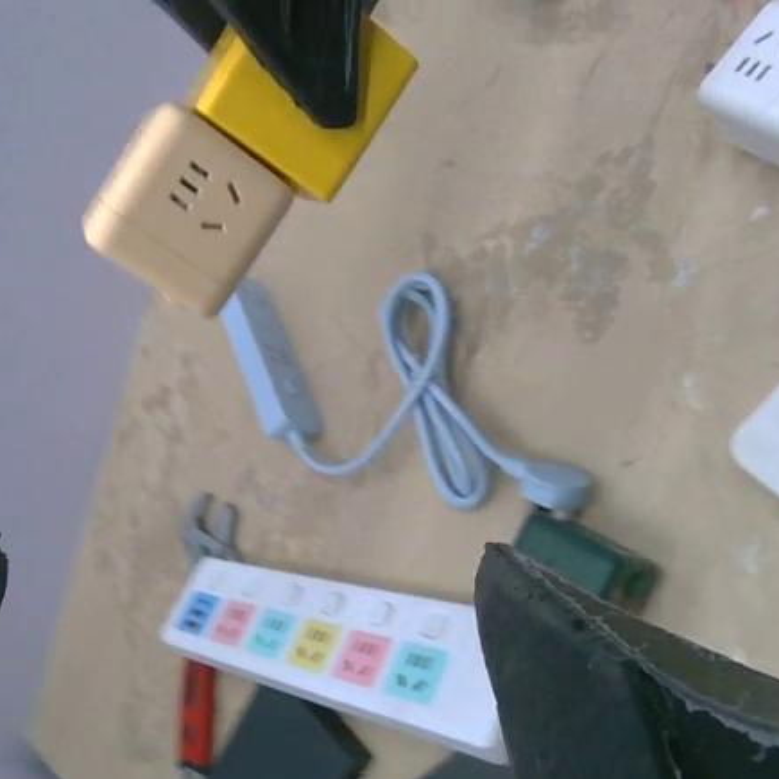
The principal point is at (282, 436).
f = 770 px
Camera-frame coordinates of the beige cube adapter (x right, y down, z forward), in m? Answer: (-0.033, -0.080, 0.267)
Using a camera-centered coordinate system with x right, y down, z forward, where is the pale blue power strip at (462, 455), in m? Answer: (0.115, 0.012, 0.492)
